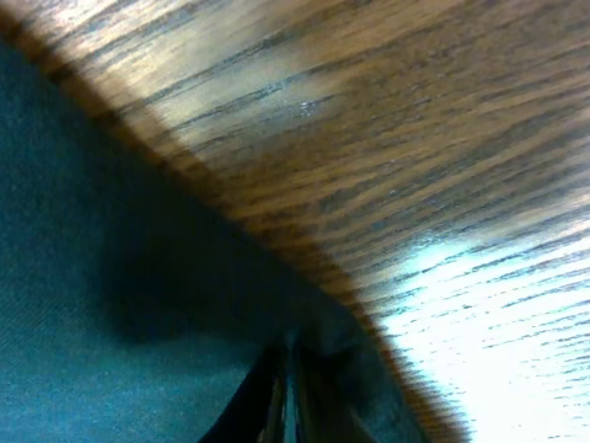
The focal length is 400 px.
<question>Camera-to-spot at pixel [55, 37] range? Use centimeters. Round it. Digits only.</question>
<answer>7</answer>
<question>What's the camera depth reading for the spot at pixel [182, 118]? Use centimeters. Round it. Digits only.</question>
<answer>7</answer>
<question>Camera-to-spot at pixel [588, 259] range? Use centimeters. Round it. Digits only.</question>
<answer>7</answer>
<question>does the spot at pixel [210, 63] sit further than 3.2 centimeters away from the lens
(yes/no)</question>
<answer>yes</answer>
<question>how far away is the spot at pixel [365, 161] from the camera in this shot
Use centimeters. Round it. Digits only.</question>
<answer>7</answer>
<question>Based on this photo, what's the distance between the spot at pixel [365, 161] and the spot at pixel [55, 37]? Use centimeters. Round it. Digits only.</question>
<answer>6</answer>
<question>Tell me if the spot at pixel [526, 279] is beyond 10 centimeters from the camera. (yes/no)</question>
<answer>no</answer>
<question>Given 4 centimeters, is the spot at pixel [323, 80] nearer the camera than that? (yes/no)</question>
<answer>no</answer>
